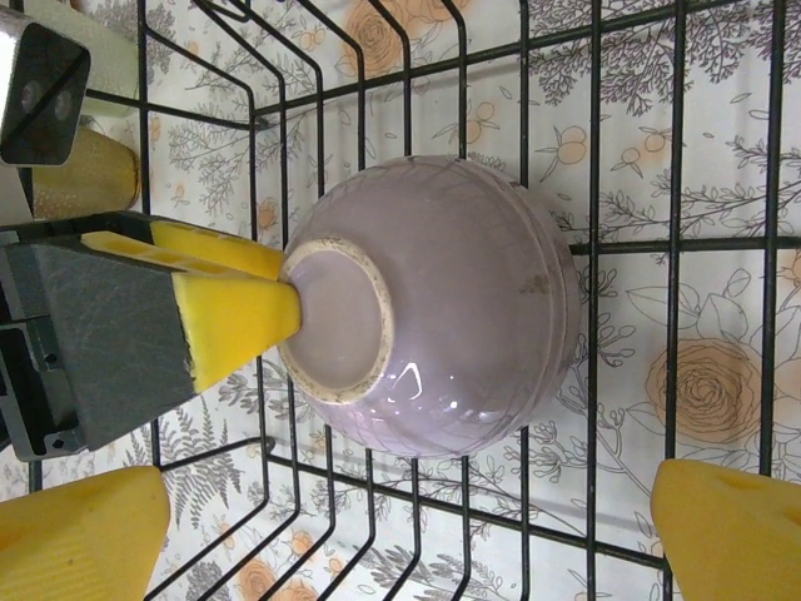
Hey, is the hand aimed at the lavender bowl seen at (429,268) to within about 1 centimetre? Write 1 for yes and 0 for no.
0
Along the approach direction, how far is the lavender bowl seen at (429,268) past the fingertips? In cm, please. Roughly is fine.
The lavender bowl seen at (429,268) is 5 centimetres ahead.
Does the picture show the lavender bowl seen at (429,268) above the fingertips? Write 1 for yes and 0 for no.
1.
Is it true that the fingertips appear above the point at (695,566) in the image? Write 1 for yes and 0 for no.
1.
